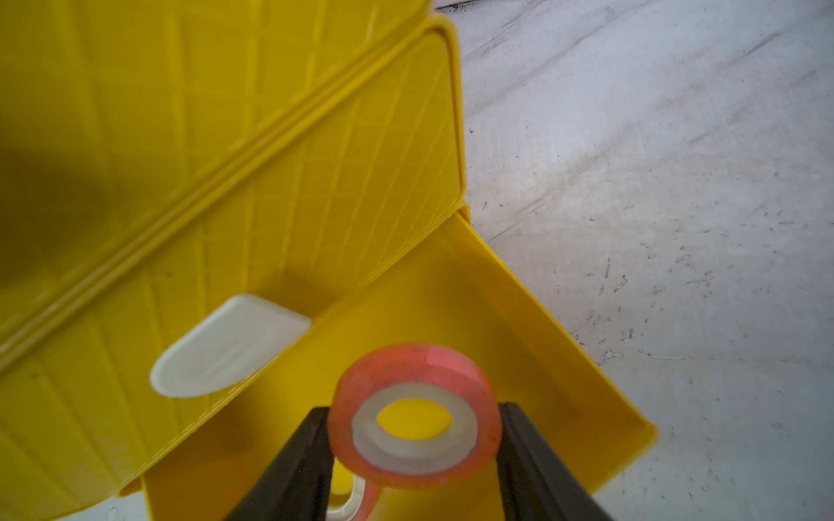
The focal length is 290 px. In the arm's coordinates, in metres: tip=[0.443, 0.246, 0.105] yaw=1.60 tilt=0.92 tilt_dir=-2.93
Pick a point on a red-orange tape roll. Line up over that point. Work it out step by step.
Red-orange tape roll: at (427, 371)
Going straight down, the gripper lands at: (447, 412)
Error right in the picture ~ 0.010 m, ignoring height (the point only appears left of the landing spot because of the viewpoint)
Error up in the picture ~ 0.012 m
Picture right, in the arm's axes = (cos(yaw), sin(yaw)) = (cos(1.60), sin(1.60)) = (-0.029, 1.000)
Picture up, in the arm's axes = (-sin(yaw), cos(yaw)) = (-1.000, -0.029)
Move = error right * picture right + error up * picture up = 0.010 * (-0.029, 1.000) + 0.012 * (-1.000, -0.029) = (-0.012, 0.010) m
Target = tip + move = (0.443, 0.246) + (-0.012, 0.010) = (0.431, 0.256) m
Distance to move = sqrt((-0.012)**2 + 0.010**2) = 0.016 m
Lined up to begin with (within 0.02 m)? 0.016 < 0.02, so yes
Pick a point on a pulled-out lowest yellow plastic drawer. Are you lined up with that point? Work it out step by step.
Pulled-out lowest yellow plastic drawer: at (447, 297)
Going straight down, the gripper lands at: (447, 412)
Error right in the picture ~ 0.004 m
Error up in the picture ~ 0.063 m
Picture right, in the arm's axes = (cos(yaw), sin(yaw)) = (cos(1.60), sin(1.60)) = (-0.029, 1.000)
Picture up, in the arm's axes = (-sin(yaw), cos(yaw)) = (-1.000, -0.029)
Move = error right * picture right + error up * picture up = 0.004 * (-0.029, 1.000) + 0.063 * (-1.000, -0.029) = (-0.063, 0.002) m
Target = tip + move = (0.443, 0.246) + (-0.063, 0.002) = (0.380, 0.248) m
Distance to move = sqrt((-0.063)**2 + 0.002**2) = 0.063 m
Lined up (within 0.02 m)? 0.063 >= 0.02, so no
